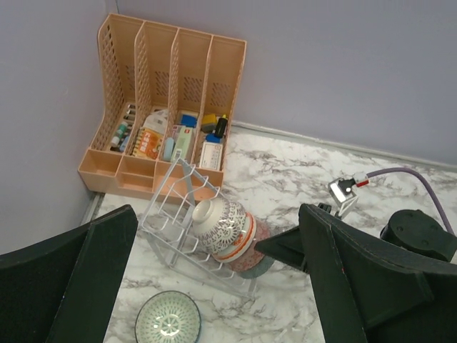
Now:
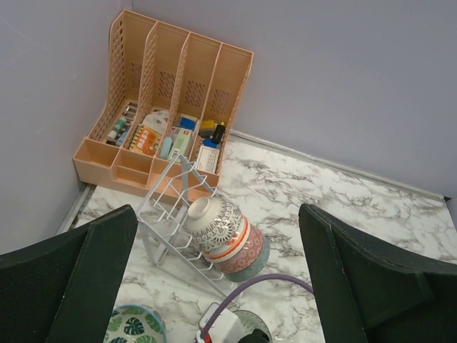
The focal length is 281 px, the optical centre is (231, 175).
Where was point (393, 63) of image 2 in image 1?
[397, 35]
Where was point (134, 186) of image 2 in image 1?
[140, 190]
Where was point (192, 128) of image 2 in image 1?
[193, 125]
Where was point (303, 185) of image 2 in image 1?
[312, 171]
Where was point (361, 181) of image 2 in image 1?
[374, 160]
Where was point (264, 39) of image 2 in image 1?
[256, 26]
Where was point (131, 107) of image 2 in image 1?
[131, 110]
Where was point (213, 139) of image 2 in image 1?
[216, 134]
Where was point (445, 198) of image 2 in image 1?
out of view
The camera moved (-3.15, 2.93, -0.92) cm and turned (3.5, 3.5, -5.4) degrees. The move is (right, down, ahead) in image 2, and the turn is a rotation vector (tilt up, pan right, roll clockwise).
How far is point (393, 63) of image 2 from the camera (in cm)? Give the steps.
In image 1: (397, 35)
Lens distortion: small
With the camera's turn undone = (397, 35) rotated by (-3.5, -3.5, 5.4) degrees = (382, 74)
Shift in x = 382 - 393 = -11 px
Pixels from centre = 382 - 231 = 151 px
Depth = (focal length * move right - pixels from centre * move ahead) / shift = (281 * (-3.15) - 151 * (-0.92)) / (-11) = (-885.15 - (-138.92)) / (-11) = -746.23 / (-11) = 67.8 cm
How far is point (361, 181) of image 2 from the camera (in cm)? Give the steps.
In image 1: (374, 160)
Lens distortion: small
With the camera's turn undone = (374, 160) rotated by (-3.5, -3.5, 5.4) degrees = (353, 190)
Shift in y = 190 - 181 = 9 px, too small to triangulate
Depth by eye: about 93.4 cm
